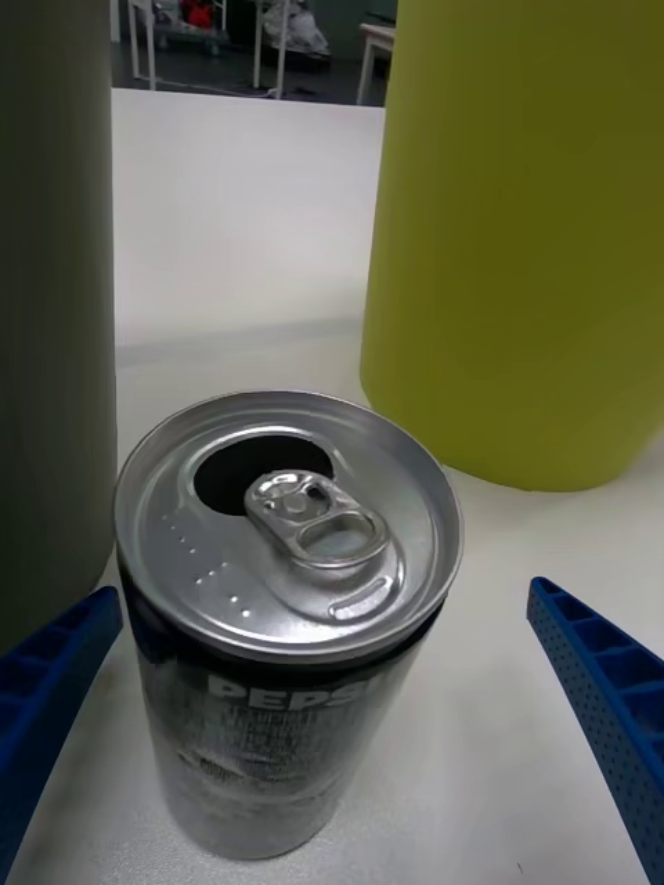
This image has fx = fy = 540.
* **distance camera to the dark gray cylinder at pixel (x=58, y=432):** 4.9 in
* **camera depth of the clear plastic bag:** 152.4 in
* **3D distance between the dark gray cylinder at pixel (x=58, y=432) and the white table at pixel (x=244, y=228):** 13.7 in
